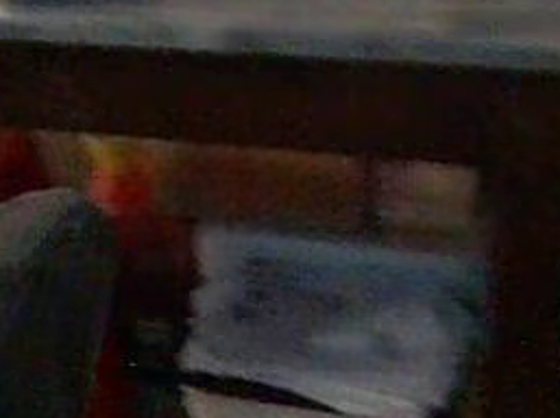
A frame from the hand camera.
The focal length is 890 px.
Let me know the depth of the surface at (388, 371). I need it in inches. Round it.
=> Approx. 37 inches
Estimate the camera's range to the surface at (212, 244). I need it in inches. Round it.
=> Approx. 46 inches
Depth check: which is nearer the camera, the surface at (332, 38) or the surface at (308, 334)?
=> The surface at (332, 38)
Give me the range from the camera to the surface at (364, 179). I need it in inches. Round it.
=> Approx. 43 inches
